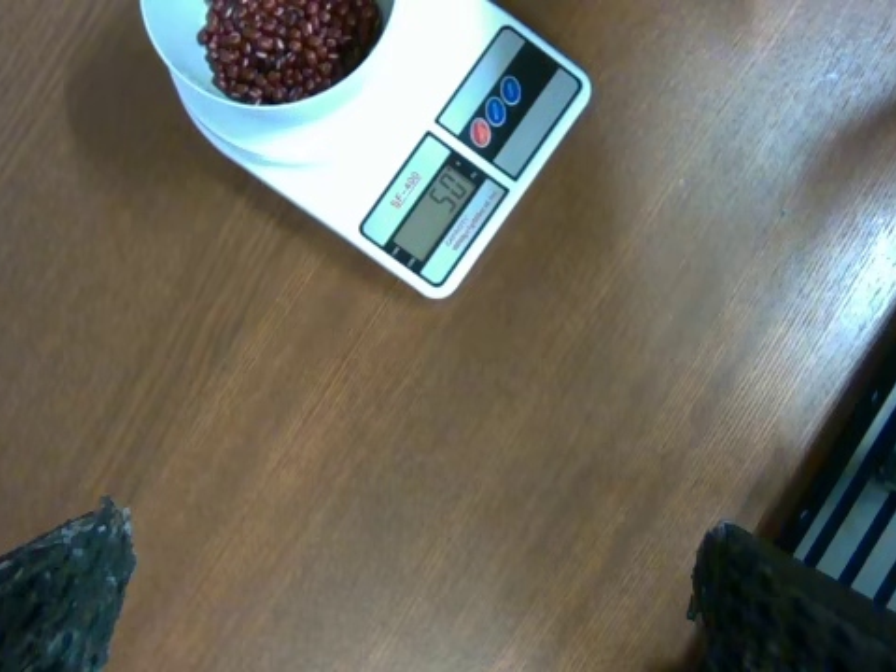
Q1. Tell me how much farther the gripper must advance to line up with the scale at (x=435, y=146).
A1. 0.27 meters

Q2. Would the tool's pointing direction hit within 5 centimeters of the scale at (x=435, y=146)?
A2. yep

